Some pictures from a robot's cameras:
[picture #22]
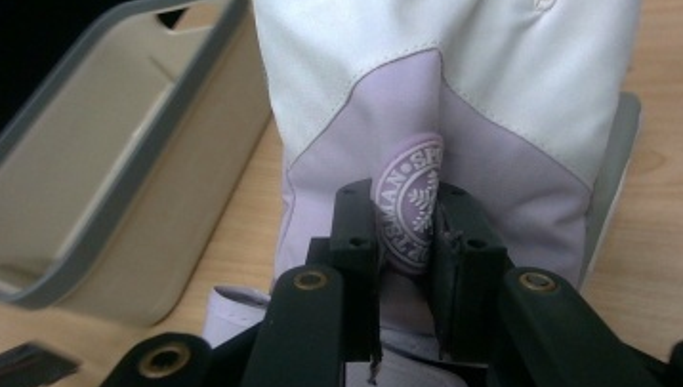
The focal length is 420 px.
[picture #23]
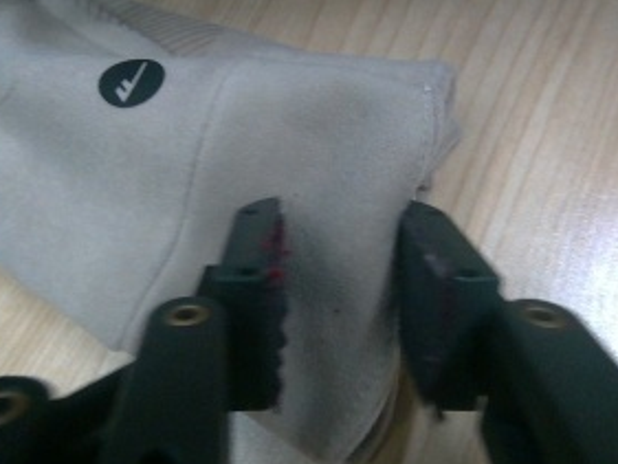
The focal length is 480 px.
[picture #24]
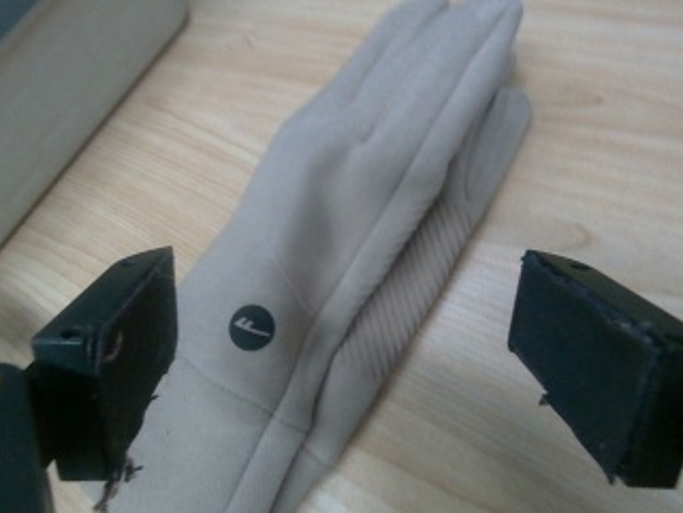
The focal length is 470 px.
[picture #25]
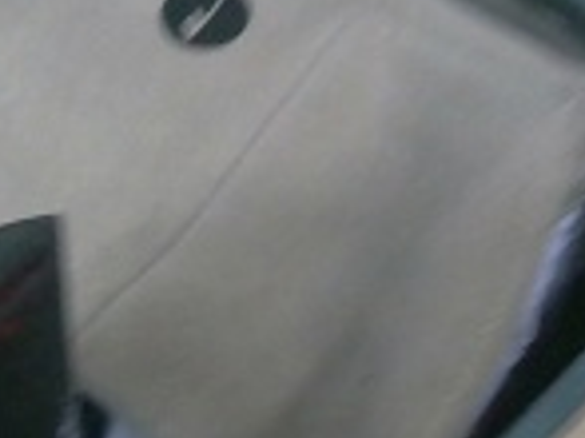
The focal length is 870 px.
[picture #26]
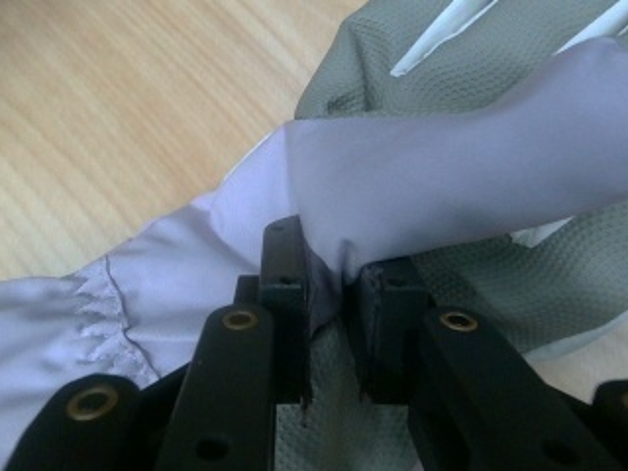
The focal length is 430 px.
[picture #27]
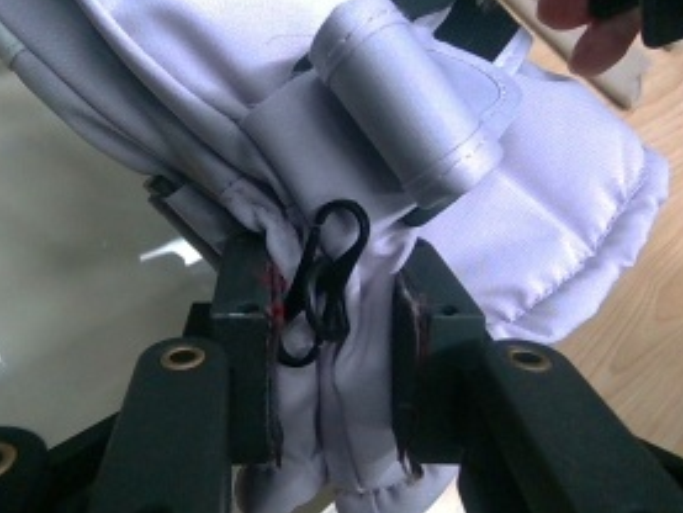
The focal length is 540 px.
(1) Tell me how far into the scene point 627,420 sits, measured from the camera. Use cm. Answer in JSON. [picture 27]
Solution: {"result_cm": 29.4}
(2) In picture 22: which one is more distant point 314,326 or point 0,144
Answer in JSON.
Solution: {"result": "point 0,144"}
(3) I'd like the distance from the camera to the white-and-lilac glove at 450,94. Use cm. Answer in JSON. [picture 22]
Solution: {"result_cm": 9.3}
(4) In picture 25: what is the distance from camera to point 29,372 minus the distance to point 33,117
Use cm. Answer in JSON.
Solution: {"result_cm": -5.5}
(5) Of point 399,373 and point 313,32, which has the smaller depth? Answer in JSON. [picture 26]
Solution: {"result": "point 399,373"}
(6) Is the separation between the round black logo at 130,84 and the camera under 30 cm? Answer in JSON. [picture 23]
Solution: {"result": true}
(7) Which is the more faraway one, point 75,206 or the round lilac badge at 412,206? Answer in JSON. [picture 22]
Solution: {"result": "point 75,206"}
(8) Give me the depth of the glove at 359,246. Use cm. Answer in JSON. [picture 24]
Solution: {"result_cm": 17.3}
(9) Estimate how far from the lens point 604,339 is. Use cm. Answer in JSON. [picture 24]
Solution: {"result_cm": 7.7}
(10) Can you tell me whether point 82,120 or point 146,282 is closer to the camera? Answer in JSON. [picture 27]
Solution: {"result": "point 82,120"}
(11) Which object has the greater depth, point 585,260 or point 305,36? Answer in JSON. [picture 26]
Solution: {"result": "point 305,36"}
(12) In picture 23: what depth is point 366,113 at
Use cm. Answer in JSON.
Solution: {"result_cm": 10.2}
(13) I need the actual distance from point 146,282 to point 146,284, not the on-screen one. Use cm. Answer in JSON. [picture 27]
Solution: {"result_cm": 0.1}
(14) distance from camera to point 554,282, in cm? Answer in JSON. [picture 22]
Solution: {"result_cm": 6.9}
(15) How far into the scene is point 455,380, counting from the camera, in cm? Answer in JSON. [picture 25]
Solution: {"result_cm": 11.4}
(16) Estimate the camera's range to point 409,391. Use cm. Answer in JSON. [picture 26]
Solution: {"result_cm": 7.7}
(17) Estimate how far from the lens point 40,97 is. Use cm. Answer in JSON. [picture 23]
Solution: {"result_cm": 12.2}
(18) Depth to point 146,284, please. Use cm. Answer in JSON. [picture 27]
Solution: {"result_cm": 22.2}
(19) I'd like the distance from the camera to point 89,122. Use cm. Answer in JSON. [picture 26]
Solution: {"result_cm": 15.5}
